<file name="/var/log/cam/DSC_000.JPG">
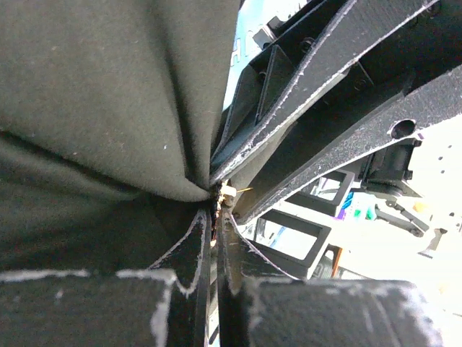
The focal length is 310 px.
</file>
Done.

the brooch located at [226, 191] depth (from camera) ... 14.2 cm
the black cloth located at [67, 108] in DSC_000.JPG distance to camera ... 8.9 cm
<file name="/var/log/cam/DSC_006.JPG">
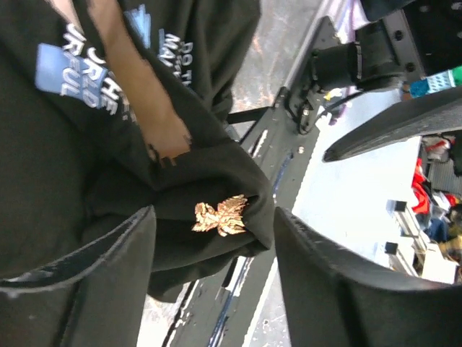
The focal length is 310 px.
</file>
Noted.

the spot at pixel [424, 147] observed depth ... 408.7 cm
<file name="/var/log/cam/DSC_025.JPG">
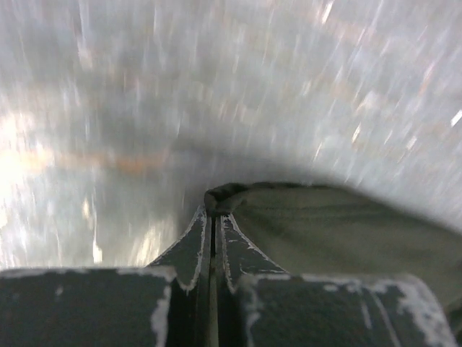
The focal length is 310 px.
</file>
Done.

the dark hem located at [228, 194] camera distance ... 18.1 cm
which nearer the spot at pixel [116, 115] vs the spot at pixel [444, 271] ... The spot at pixel [116, 115]
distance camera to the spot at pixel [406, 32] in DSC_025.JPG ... 21.6 cm
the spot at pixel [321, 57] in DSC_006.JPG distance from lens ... 46.6 cm
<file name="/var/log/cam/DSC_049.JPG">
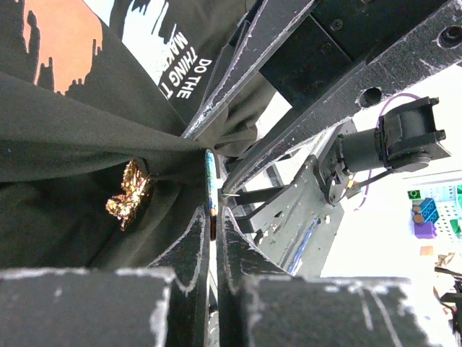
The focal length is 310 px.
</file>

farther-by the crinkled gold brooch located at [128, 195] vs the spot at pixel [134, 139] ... 3.7 cm
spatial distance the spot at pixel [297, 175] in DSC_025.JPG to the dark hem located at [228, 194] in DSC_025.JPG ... 4.9 cm
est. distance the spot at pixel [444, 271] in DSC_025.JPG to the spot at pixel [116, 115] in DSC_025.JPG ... 31.0 cm
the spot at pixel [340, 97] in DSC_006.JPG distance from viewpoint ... 54.0 cm
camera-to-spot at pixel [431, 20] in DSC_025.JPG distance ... 22.4 cm
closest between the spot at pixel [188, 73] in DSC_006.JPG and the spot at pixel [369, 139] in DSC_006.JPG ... The spot at pixel [369, 139] in DSC_006.JPG
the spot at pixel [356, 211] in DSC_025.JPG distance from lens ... 22.8 cm
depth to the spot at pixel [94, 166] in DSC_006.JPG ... 24.3 cm
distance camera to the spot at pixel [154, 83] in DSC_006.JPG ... 24.4 cm
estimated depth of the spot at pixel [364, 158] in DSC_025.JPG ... 22.3 cm
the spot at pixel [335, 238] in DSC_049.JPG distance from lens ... 45.5 cm
